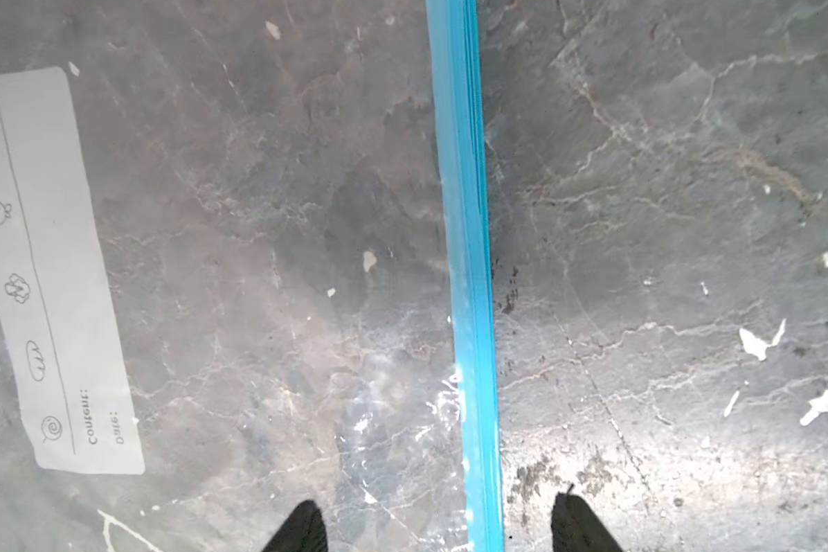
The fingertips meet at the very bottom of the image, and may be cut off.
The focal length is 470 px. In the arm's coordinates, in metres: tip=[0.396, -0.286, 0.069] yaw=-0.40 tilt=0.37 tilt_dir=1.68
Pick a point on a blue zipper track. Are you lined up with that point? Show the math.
Blue zipper track: pixel (483, 481)
Spot straight below the gripper: (468, 420)
Error right in the image ≈ 0.005 m
Error up in the image ≈ -0.020 m
Image right, in the arm's axes = (cos(yaw), sin(yaw)) = (cos(-0.40), sin(-0.40)) = (0.921, -0.389)
Image up, in the arm's axes = (-sin(yaw), cos(yaw)) = (0.389, 0.921)
Move = error right × image right + error up × image up = 0.005 × (0.921, -0.389) + (-0.020) × (0.389, 0.921) = (-0.003, -0.020) m
Goal = tip + move = (0.396, -0.286) + (-0.003, -0.020) = (0.393, -0.306) m
Length of the move = √((-0.003)² + (-0.020)²) = 0.02022 m
Lined up (within 0.02 m)? 0.02022 ≥ 0.02, so no
